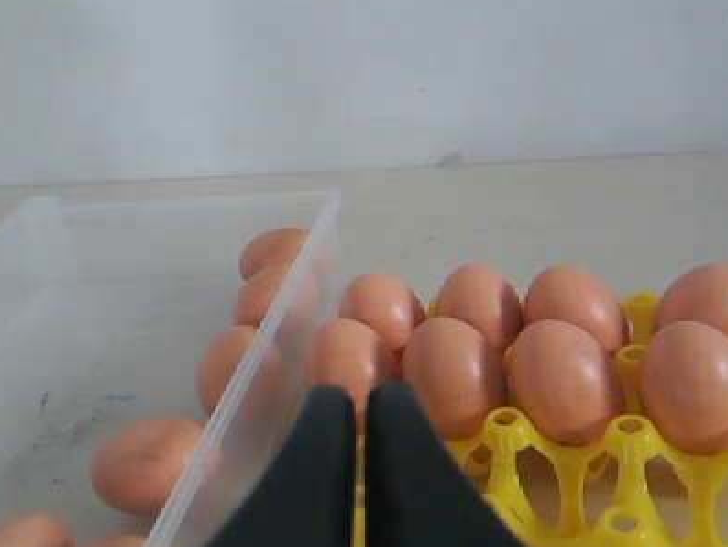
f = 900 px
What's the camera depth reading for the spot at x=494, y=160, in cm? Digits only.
70.9
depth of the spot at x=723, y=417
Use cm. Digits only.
33.9
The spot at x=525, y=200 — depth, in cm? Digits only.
64.3
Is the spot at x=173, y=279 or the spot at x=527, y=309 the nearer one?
spot at x=527, y=309
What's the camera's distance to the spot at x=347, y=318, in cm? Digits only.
44.6
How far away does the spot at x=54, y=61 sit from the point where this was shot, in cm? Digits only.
78.8
